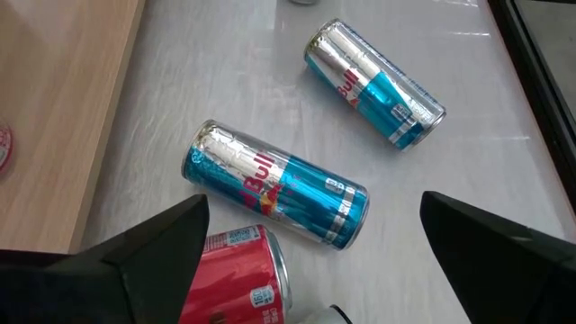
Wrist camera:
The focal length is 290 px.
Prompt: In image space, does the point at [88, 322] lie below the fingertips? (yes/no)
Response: Yes.

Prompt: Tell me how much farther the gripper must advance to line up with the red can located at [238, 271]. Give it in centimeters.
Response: 4.1 cm or so.

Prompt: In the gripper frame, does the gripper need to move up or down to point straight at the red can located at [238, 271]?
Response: Shift down.

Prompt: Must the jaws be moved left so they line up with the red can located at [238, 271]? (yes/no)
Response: Yes.

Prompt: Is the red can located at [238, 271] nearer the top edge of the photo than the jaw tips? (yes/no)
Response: No.

